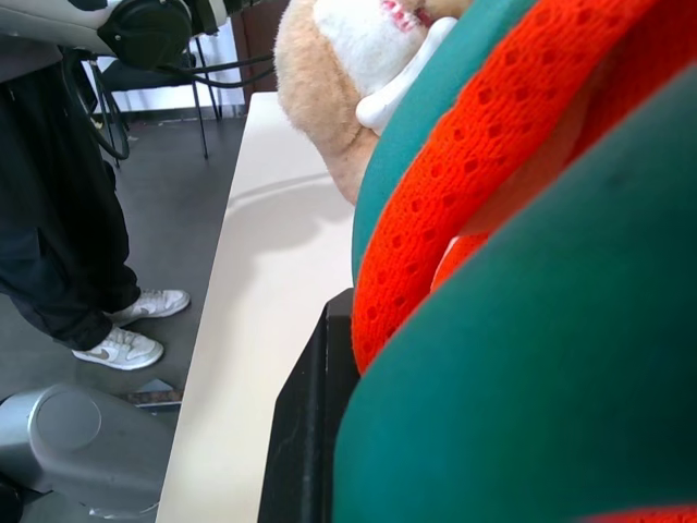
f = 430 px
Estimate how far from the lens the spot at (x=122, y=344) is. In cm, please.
99.0cm
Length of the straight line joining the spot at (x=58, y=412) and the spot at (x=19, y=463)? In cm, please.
4.0cm
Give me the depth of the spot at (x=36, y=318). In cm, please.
87.0cm
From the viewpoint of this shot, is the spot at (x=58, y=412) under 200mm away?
no
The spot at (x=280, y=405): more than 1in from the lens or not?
yes
